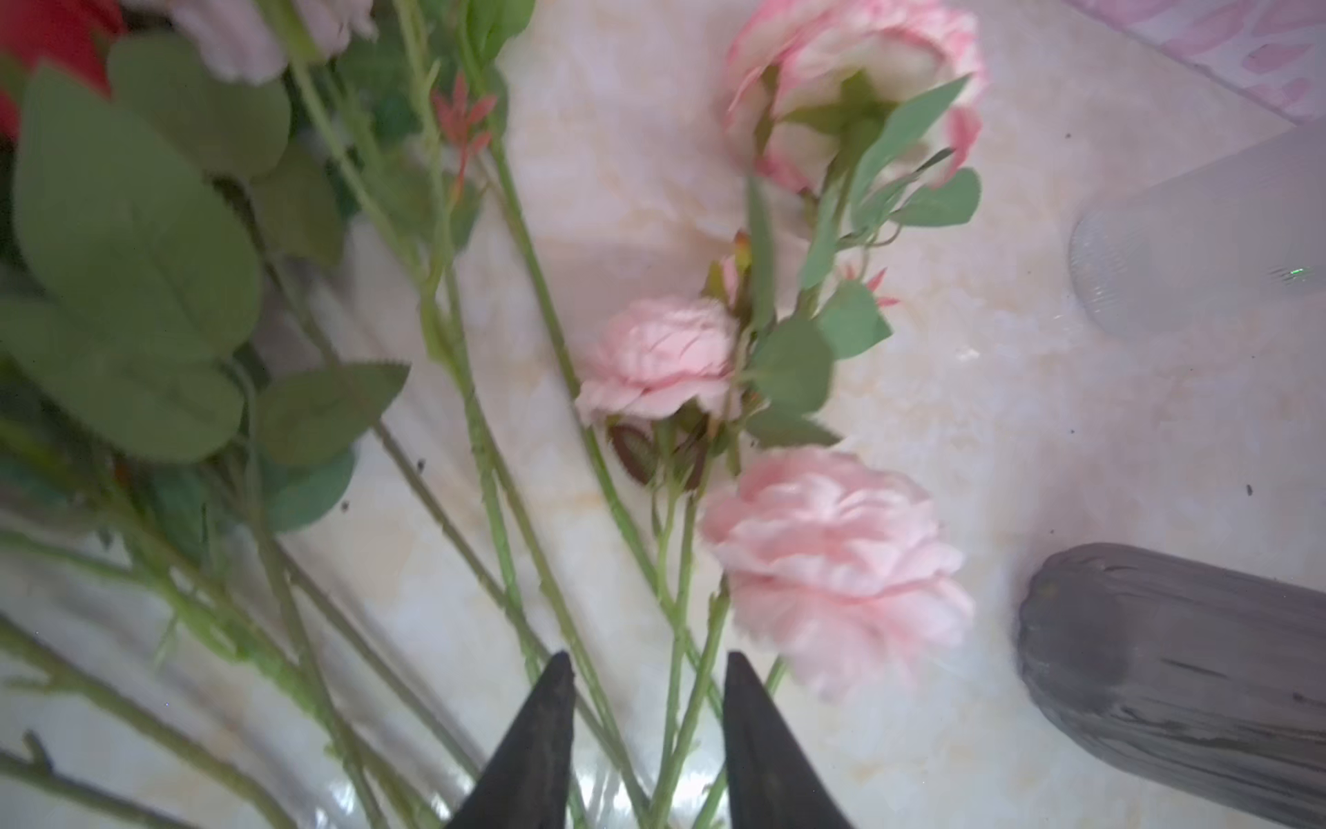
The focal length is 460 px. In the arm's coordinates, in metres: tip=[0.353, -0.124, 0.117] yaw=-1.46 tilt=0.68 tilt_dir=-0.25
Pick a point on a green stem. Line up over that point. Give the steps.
Green stem: pixel (195, 752)
Going straight down, the gripper lands at: (570, 584)
Offset right in the image ≈ -0.119 m
Offset up in the image ≈ -0.040 m
Image right, in the arm's axes = (cos(yaw), sin(yaw)) = (cos(-1.46), sin(-1.46)) = (0.111, -0.994)
Image up, in the arm's axes = (-sin(yaw), cos(yaw)) = (0.994, 0.111)
Move = offset right × image right + offset up × image up = -0.119 × (0.111, -0.994) + (-0.040) × (0.994, 0.111) = (-0.053, 0.114) m
Target = tip + move = (0.353, -0.124) + (-0.053, 0.114) = (0.300, -0.010) m
Length of the move = √((-0.053)² + 0.114²) = 0.126 m
Lined up before moving (within 0.02 m)? 0.126 ≥ 0.02, so no
